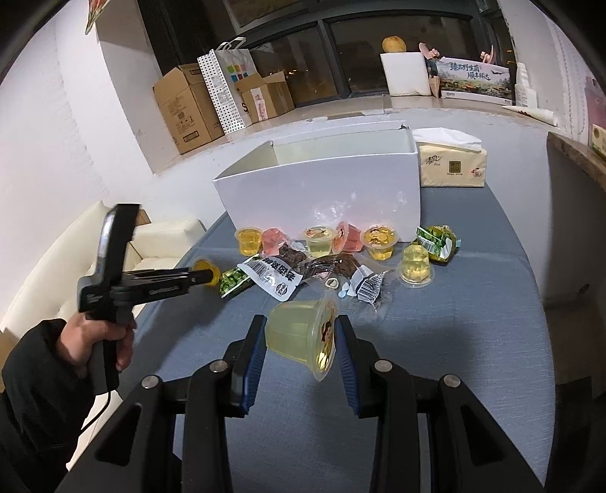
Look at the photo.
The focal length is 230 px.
I'd like to know which is nearer the camera: point column 418, row 105 or point column 416, row 324. Answer: Point column 416, row 324 is nearer.
So how far away from us is point column 292, row 178 in this picture, in centimetres? Answer: I'd estimate 27.3 cm.
How far back is point column 290, row 97 relative to point column 422, row 351, as seen by the camera, in centimetres? Answer: By about 71.0 cm.
Which lies at a shorter distance from the camera: point column 358, row 158 or point column 339, row 273? Answer: Point column 358, row 158, I think.
